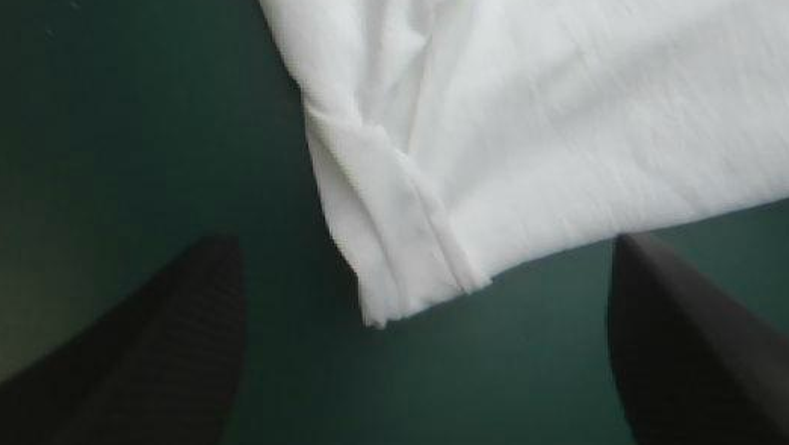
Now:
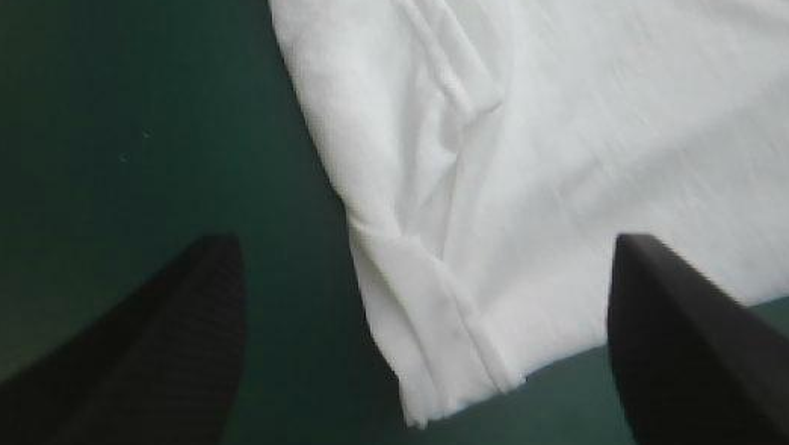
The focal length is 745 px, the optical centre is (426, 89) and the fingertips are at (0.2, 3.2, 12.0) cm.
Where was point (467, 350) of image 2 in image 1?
[431, 249]
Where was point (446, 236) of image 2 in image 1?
[412, 127]
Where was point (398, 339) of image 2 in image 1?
[357, 235]
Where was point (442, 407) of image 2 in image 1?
[402, 307]
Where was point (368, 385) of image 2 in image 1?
[325, 282]
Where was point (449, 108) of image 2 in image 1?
out of view
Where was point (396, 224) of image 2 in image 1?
[357, 112]
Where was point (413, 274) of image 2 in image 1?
[375, 167]
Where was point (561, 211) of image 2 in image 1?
[538, 105]
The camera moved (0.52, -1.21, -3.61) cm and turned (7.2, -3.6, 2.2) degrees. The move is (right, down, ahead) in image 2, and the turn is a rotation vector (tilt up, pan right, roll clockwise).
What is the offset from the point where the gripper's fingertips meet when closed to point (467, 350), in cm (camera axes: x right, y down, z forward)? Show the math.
Same point in image 1: (431, 249)
Lens distortion: small
With the camera's turn undone = (431, 249) rotated by (-7.2, 3.6, -2.2) degrees = (487, 350)
Parallax in x = 487 - 467 = 20 px
Pixels from centre = 487 - 426 = 61 px
Depth = (focal length * move right - pixels from centre * move ahead) / parallax = (745 * 0.52 - 61 * (-3.61)) / 20 = (387.4 - (-220.21)) / 20 = 607.61 / 20 = 30.4 cm
Right of the camera = (x - centre x) * depth / focal length = (467 - 426) * 30.4 / 745 = 1.7 cm
Down from the camera = (y - centre y) * depth / focal length = (350 - 89) * 30.4 / 745 = 10.7 cm
From the fingertips = (right, down, depth) - fingertips = (1.7, 10.7, 30.4) - (0.2, 3.2, 12.0) = (1.5, 7.5, 18.4) cm
Would the fingertips close on that exact spot? no
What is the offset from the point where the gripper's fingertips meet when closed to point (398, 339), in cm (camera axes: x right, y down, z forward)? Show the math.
Same point in image 1: (357, 235)
Lens distortion: small, but there's too little parallax to triangulate reliably
Estimated depth ~ 28.8 cm
Right of the camera = (x - centre x) * depth / focal length = (398 - 426) * 28.8 / 745 = -1.1 cm
Down from the camera = (y - centre y) * depth / focal length = (339 - 89) * 28.8 / 745 = 9.7 cm
From the fingertips = (right, down, depth) - fingertips = (-1.1, 9.7, 28.8) - (0.2, 3.2, 12.0) = (-1.3, 6.5, 16.8) cm
Would the fingertips close on that exact spot? no
